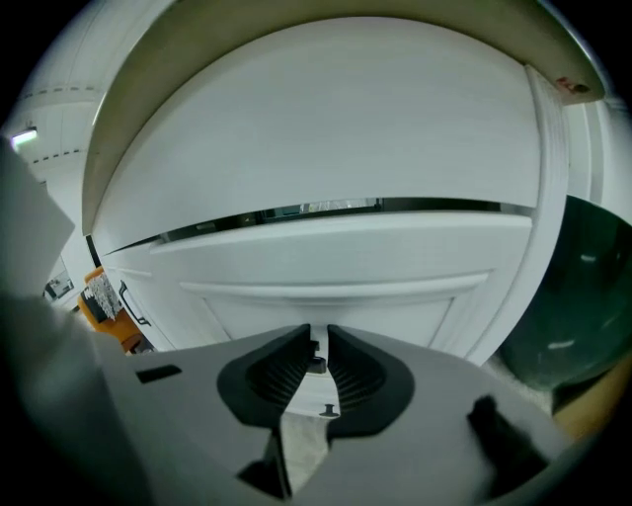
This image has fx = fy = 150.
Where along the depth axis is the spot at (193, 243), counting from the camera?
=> 9.3 cm.
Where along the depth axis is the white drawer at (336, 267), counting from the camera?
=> 8.0 cm.
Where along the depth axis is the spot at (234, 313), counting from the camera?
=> 11.2 cm.
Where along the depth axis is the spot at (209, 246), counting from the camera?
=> 9.0 cm.
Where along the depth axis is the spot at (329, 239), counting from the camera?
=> 7.4 cm.
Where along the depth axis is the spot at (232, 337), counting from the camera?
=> 12.7 cm.
